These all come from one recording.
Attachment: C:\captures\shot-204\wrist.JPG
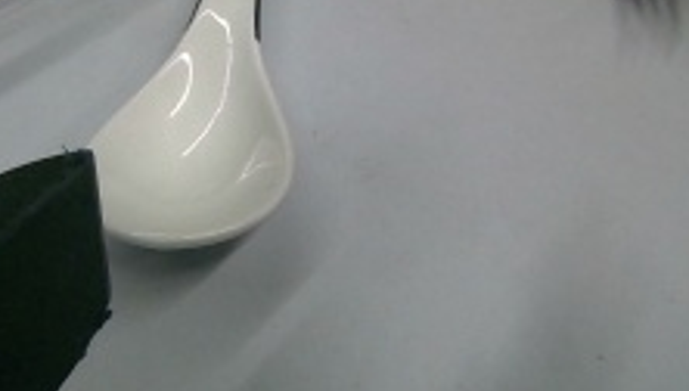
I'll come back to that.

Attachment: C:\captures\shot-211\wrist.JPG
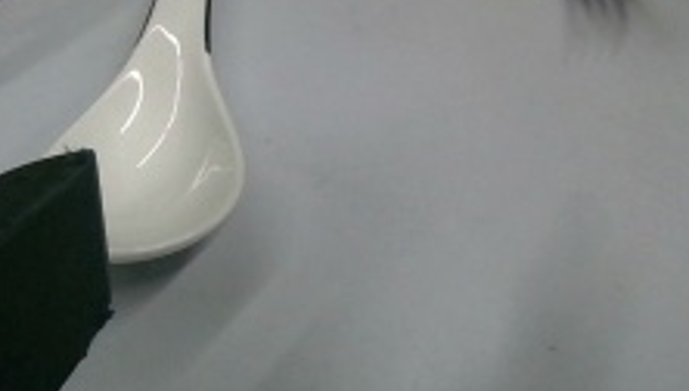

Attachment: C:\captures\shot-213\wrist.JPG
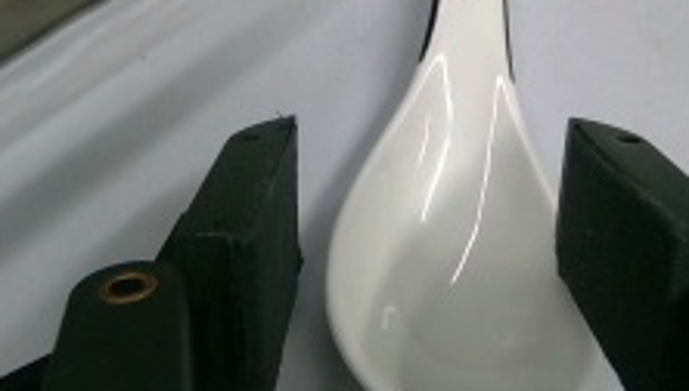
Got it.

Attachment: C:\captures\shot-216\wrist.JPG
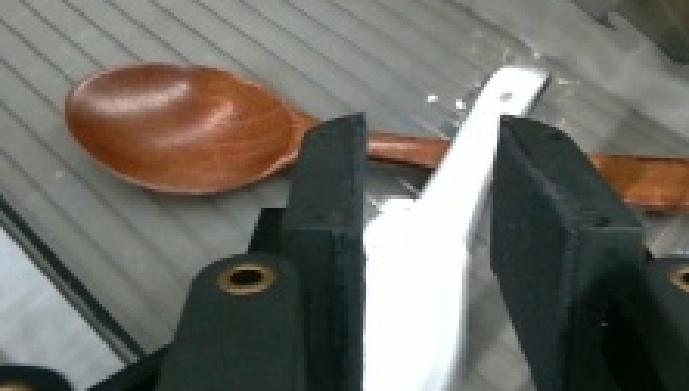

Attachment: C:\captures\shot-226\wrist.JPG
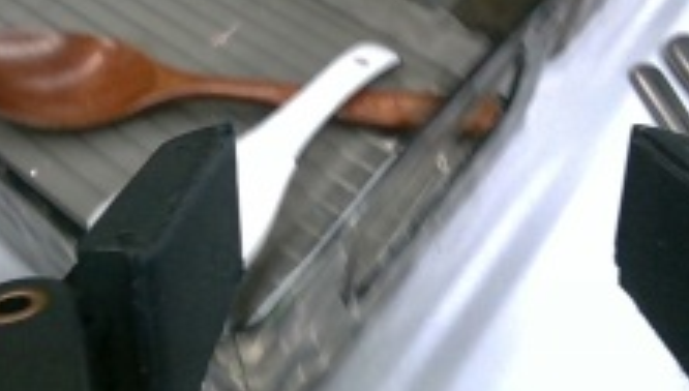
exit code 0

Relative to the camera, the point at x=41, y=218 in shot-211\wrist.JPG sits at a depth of 7.3 centimeters.
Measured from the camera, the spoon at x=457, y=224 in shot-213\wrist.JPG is 10.6 centimeters away.
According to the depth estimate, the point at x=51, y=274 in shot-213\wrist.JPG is 11.5 centimeters from the camera.
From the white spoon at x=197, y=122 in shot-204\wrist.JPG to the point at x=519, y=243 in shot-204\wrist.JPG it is 7.8 centimeters.
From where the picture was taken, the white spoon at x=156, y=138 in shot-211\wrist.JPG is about 15.4 centimeters away.
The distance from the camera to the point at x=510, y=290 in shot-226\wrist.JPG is 20.8 centimeters.
